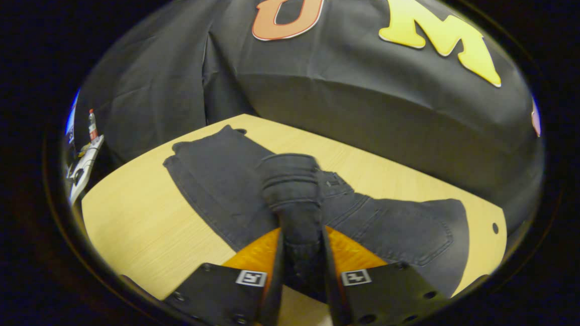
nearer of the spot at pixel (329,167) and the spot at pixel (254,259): The spot at pixel (254,259).
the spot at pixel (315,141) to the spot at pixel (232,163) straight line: 9.8 inches.
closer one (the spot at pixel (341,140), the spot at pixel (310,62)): The spot at pixel (310,62).
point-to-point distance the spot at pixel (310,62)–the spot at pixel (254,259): 18.6 inches.
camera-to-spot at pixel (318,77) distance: 14.6 inches.
